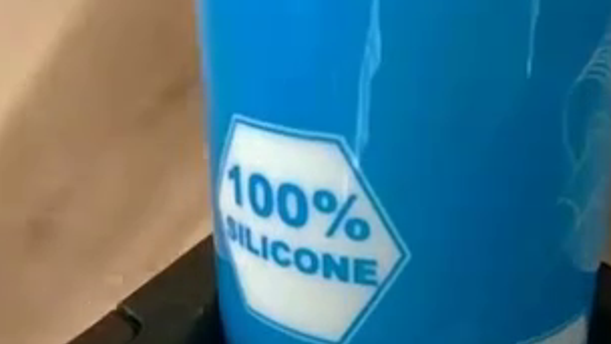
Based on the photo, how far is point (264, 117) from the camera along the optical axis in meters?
0.062

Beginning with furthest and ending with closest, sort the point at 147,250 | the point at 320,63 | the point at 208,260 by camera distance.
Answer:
1. the point at 147,250
2. the point at 208,260
3. the point at 320,63

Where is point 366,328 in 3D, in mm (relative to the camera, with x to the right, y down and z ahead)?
(6, 15, 64)

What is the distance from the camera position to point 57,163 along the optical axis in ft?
0.423

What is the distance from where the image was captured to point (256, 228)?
67mm

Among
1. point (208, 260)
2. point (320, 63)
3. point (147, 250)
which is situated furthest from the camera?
point (147, 250)

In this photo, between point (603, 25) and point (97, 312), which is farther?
point (97, 312)

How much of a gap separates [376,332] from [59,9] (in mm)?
87

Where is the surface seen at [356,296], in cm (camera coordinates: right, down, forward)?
(0.5, 1.2, 6.3)

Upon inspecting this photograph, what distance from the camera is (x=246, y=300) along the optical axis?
0.234 feet

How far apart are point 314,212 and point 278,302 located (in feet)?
0.038

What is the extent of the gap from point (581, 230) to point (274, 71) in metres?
0.036

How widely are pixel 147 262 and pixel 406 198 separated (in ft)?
0.270

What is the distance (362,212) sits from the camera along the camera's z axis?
6.0cm

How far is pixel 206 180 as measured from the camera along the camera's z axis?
0.393ft

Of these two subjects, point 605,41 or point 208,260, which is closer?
point 605,41

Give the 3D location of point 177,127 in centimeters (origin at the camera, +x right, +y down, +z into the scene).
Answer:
(-2.3, -0.8, 11.9)

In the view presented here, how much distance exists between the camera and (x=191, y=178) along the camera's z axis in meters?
0.121

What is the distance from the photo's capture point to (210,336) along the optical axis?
0.076 m

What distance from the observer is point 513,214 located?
60mm

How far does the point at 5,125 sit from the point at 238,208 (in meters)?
0.081

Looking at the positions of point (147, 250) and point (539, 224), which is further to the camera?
point (147, 250)
